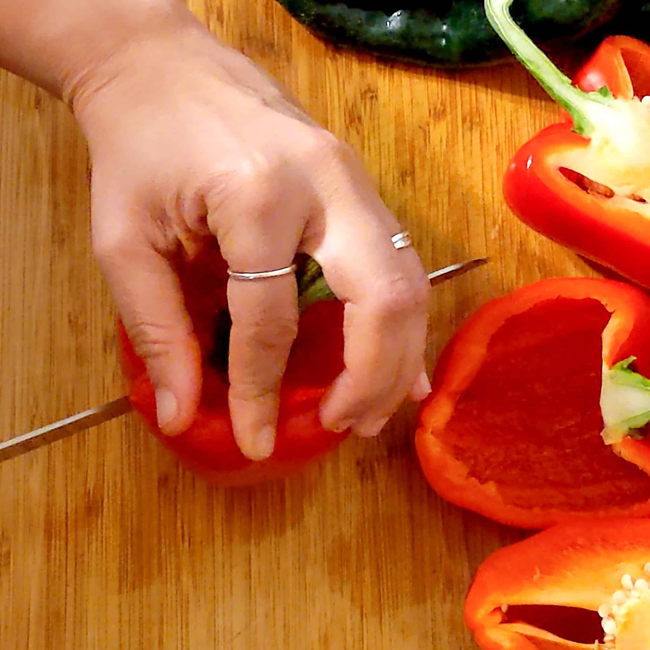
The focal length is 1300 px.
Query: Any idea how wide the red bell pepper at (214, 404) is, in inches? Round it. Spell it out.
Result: Three inches
